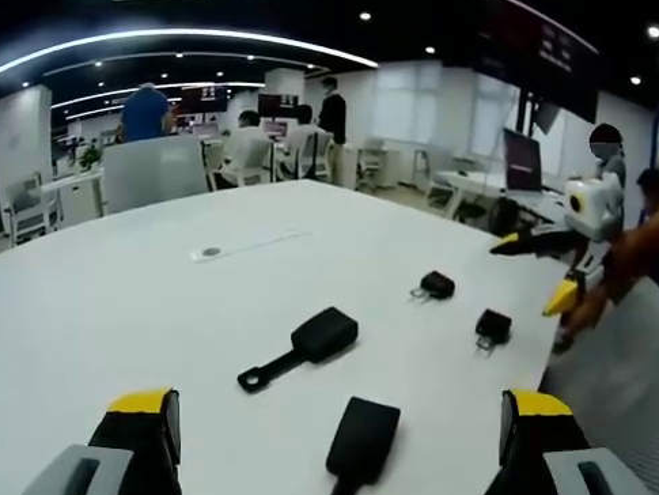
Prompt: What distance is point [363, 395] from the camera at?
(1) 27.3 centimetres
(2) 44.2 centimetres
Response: (1) 27.3 centimetres

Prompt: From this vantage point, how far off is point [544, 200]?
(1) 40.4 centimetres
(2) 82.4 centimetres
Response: (2) 82.4 centimetres

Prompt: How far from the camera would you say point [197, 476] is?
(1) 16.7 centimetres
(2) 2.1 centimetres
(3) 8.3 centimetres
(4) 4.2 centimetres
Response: (1) 16.7 centimetres

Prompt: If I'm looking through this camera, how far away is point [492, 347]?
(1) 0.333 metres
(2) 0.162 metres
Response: (1) 0.333 metres

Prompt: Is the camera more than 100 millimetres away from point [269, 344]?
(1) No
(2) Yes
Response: (2) Yes

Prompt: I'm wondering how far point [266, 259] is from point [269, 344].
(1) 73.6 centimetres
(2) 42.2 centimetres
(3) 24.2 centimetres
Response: (3) 24.2 centimetres

